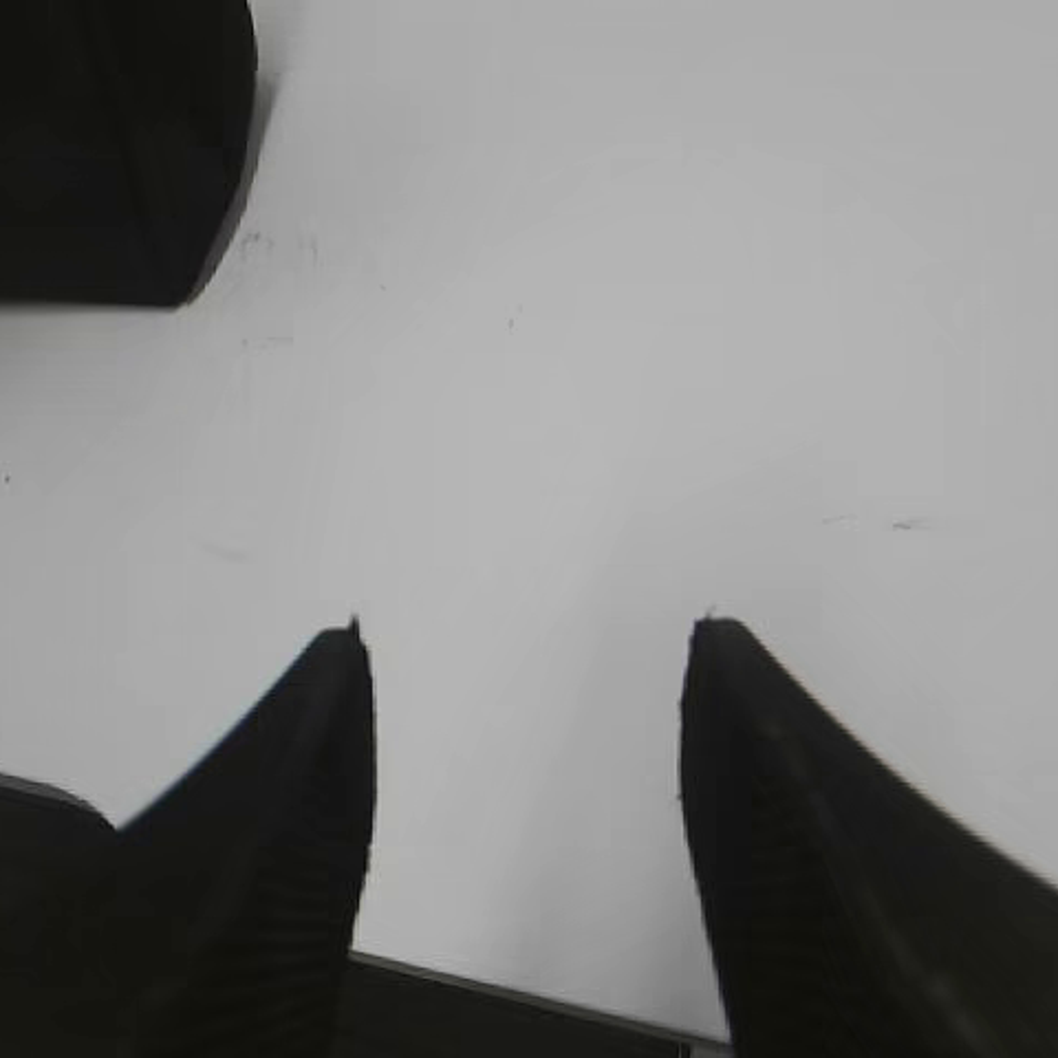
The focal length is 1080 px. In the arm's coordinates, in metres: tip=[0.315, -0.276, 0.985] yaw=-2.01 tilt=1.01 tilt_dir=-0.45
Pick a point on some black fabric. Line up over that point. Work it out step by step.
Black fabric: at (67, 159)
Spot straight below the gripper: (511, 1010)
Offset right in the picture ≈ -0.155 m
Offset up in the picture ≈ 0.261 m
Picture right, in the arm's axes = (cos(yaw), sin(yaw)) = (cos(-2.01), sin(-2.01)) = (-0.425, -0.905)
Picture up, in the arm's axes = (-sin(yaw), cos(yaw)) = (0.905, -0.425)
Move = offset right × picture right + offset up × picture up = -0.155 × (-0.425, -0.905) + 0.261 × (0.905, -0.425) = (0.302, 0.029) m
New position = tip + move = (0.315, -0.276) + (0.302, 0.029) = (0.617, -0.247) m
Distance to move = √(0.302² + 0.029²) = 0.303 m
Already lined up (within 0.02 m)? 0.303 ≥ 0.02, so no
